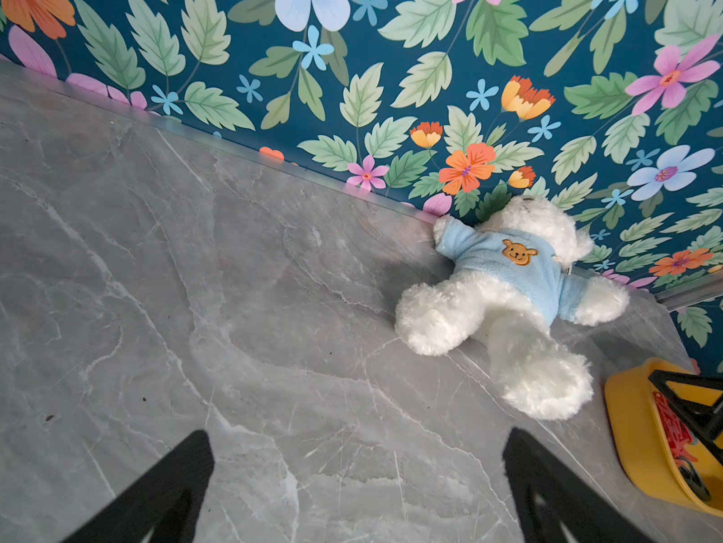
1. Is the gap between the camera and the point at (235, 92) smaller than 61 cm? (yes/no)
yes
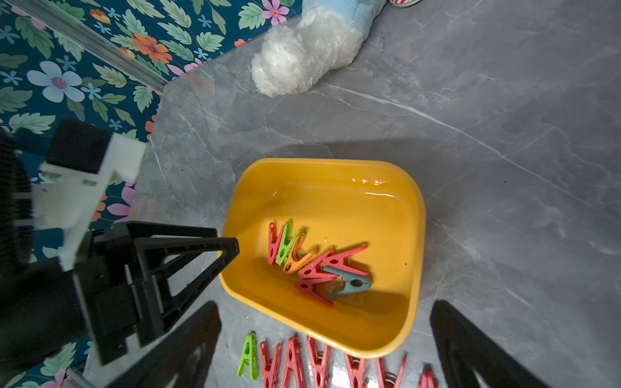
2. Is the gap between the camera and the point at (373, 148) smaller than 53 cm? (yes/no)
yes
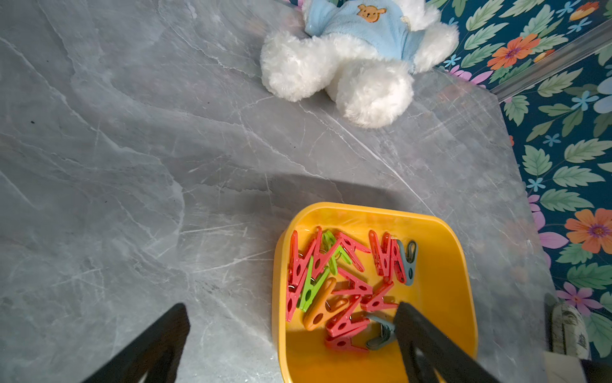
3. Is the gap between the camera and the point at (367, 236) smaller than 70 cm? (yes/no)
yes
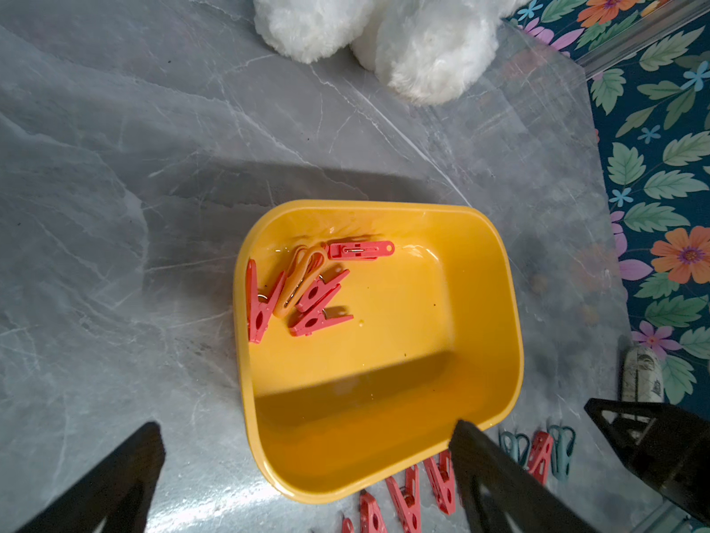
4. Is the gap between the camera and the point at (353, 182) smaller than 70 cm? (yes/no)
yes
